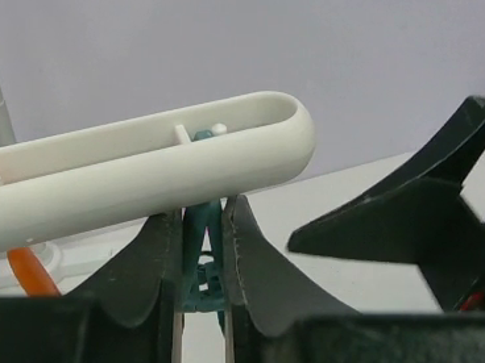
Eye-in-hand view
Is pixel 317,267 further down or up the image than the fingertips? Pixel 317,267 is further down in the image.
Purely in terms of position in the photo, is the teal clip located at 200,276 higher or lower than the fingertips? The teal clip located at 200,276 is lower in the photo.
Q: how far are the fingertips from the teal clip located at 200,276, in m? The teal clip located at 200,276 is 0.025 m away.
